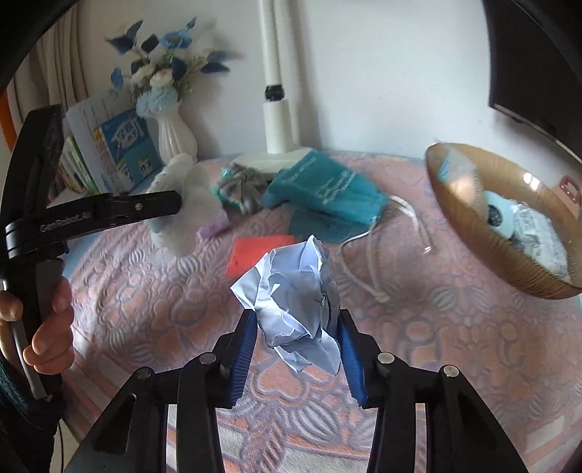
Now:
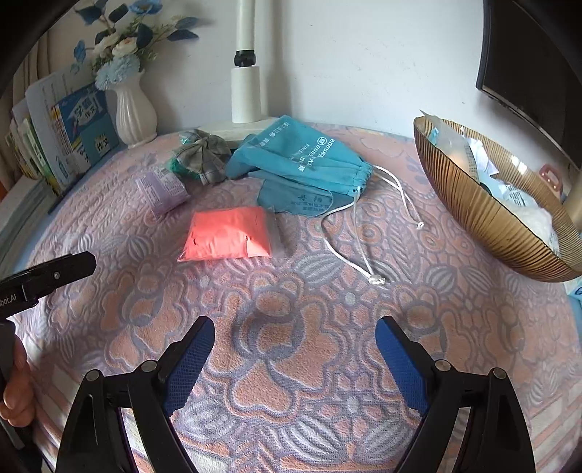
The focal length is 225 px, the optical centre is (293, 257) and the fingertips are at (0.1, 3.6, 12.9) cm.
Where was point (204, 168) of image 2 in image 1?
[243, 199]
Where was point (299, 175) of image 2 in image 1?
[324, 208]
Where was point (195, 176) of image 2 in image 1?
[235, 206]
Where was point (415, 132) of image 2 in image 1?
[426, 161]
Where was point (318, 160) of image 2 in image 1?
[340, 193]
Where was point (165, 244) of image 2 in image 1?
[210, 263]
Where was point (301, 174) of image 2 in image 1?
[325, 207]
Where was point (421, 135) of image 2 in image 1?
[430, 165]
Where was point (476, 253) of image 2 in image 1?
[482, 274]
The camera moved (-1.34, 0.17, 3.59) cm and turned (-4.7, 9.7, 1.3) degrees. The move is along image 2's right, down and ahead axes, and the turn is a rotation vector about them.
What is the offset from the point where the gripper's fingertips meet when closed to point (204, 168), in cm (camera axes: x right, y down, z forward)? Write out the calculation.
Match in image 1: (243, 199)
Lens distortion: too large to triangulate
Depth by eye ≈ 20.4 cm
Right of the camera ≈ -9.1 cm
Down from the camera ≈ -9.1 cm
From the fingertips = (right, down, depth) − fingertips = (-9.1, -9.1, 20.4) − (0.1, 3.6, 12.9) = (-9.2, -12.7, 7.5) cm
Between the fingers? no
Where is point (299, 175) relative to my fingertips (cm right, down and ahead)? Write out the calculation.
Match in image 1: (324, 208)
Lens distortion: small
With the camera's turn undone = (324, 208) rotated by (4.7, -9.7, -1.3) degrees = (285, 188)
Disparity in x = 285 − 299 = -14 px
Pixels from centre = 285 − 293 = -8 px
Depth = (focal length × move right − pixels from centre × move ahead) / disparity = (225 × (-1.34) − (-8) × 3.59) / (-14) = (-301.5 − (-28.72)) / (-14) = -272.78 / (-14) = 19.5 cm
Right of the camera ≈ 0.6 cm
Down from the camera ≈ -7.4 cm
From the fingertips = (right, down, depth) − fingertips = (0.6, -7.4, 19.5) − (0.1, 3.6, 12.9) = (0.5, -11.0, 6.6) cm
Between the fingers? no
